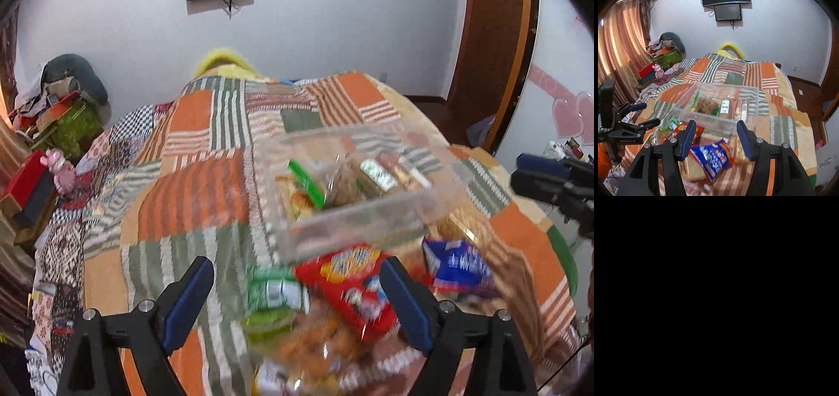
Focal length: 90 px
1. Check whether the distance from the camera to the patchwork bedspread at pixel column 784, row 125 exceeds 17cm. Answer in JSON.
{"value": true}
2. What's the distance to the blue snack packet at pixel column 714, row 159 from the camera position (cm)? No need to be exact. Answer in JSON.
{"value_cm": 16}
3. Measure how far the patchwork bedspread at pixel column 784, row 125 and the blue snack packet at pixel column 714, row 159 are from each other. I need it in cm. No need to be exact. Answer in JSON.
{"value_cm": 24}
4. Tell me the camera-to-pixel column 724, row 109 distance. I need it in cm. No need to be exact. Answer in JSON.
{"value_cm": 30}
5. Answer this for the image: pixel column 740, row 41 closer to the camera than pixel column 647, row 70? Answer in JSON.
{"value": false}
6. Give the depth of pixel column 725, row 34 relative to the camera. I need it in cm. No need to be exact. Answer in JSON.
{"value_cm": 124}
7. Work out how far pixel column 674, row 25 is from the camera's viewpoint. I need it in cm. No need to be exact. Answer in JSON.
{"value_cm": 123}
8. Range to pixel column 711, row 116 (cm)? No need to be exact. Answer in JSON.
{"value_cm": 23}
